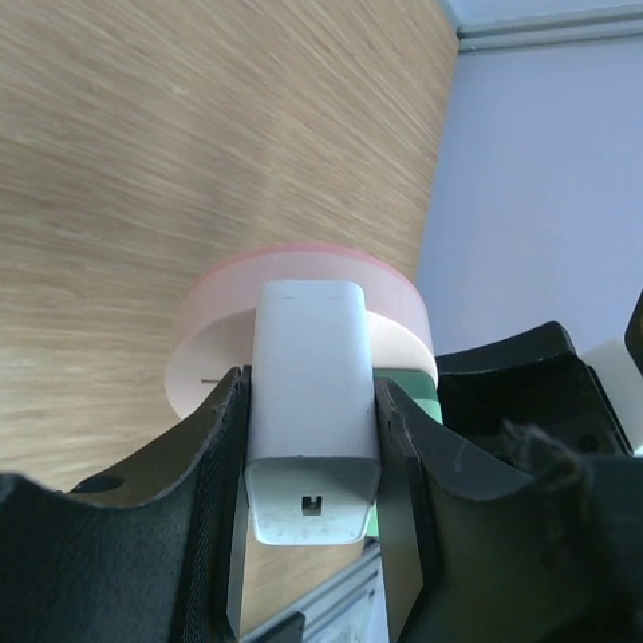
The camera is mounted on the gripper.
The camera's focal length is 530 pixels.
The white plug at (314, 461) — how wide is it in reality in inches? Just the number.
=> 1.1
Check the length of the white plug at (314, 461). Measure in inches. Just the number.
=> 2.8
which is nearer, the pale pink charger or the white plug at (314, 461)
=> white plug
